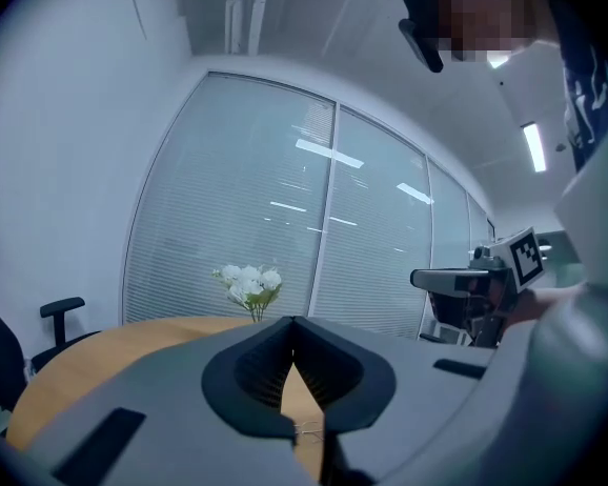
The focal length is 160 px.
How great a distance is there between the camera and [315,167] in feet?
3.06

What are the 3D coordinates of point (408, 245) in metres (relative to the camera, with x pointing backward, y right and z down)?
(-1.119, 0.808, 0.022)

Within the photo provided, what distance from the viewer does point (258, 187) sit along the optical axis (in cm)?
82.5

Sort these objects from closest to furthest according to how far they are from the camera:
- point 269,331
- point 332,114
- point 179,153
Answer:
point 269,331
point 179,153
point 332,114

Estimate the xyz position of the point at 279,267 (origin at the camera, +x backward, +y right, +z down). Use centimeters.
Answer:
(-83.6, -13.2, 13.3)

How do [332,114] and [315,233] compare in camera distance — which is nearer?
[315,233]

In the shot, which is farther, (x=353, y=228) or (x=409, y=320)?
(x=409, y=320)

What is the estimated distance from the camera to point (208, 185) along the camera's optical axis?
74.4cm

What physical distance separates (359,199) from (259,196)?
63.4 cm

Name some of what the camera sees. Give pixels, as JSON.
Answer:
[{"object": "glasses", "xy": [308, 431]}]

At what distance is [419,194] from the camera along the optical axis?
3.972 feet

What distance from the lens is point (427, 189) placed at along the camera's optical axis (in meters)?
1.26

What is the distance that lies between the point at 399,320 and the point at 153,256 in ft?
5.46

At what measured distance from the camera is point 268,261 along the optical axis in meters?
0.82

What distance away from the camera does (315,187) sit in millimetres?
923

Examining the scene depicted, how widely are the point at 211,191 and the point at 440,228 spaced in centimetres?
188.3

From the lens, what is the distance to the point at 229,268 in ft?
1.16

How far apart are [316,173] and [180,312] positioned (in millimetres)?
1117
